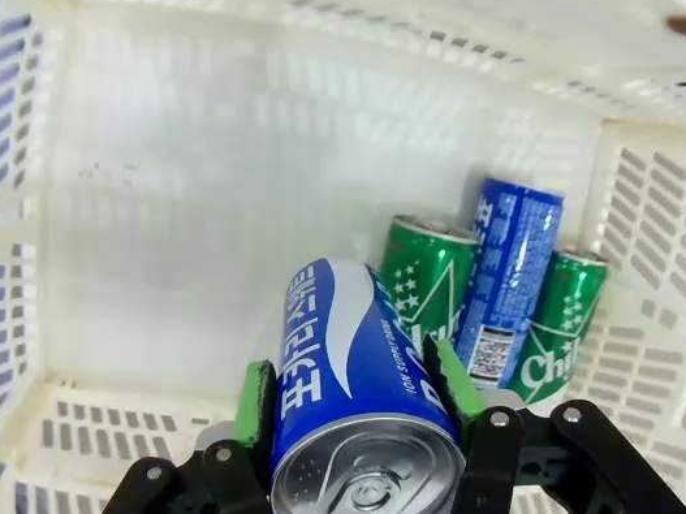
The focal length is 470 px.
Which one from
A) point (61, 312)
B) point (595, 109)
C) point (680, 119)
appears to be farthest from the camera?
point (595, 109)

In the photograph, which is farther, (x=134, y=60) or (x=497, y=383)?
(x=497, y=383)

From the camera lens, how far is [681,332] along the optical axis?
0.226m

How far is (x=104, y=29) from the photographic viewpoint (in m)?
0.220

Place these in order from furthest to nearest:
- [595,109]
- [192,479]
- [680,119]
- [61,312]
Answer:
1. [595,109]
2. [61,312]
3. [680,119]
4. [192,479]

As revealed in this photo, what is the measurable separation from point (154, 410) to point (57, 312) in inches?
3.39

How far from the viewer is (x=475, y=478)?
0.276 ft

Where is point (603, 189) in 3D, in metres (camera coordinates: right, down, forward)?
(0.187, -0.048, 0.302)

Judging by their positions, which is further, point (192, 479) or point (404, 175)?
point (404, 175)

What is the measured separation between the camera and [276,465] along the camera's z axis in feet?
0.332

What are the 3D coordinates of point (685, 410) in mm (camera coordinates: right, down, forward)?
(199, 89, 213)

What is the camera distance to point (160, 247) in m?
0.261

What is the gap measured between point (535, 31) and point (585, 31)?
0.023 meters

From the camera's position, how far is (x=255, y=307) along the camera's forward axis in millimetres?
283

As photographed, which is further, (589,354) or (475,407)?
(589,354)

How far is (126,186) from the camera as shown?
0.811ft

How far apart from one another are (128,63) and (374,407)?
22.8 centimetres

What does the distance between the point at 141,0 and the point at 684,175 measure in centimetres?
32.8

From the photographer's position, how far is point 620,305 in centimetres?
27.7

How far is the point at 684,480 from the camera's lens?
0.645 feet

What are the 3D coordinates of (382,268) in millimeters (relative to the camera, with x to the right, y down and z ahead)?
(22, 7, 271)

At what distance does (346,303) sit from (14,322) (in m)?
0.186

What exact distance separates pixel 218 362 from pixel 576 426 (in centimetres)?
23.3
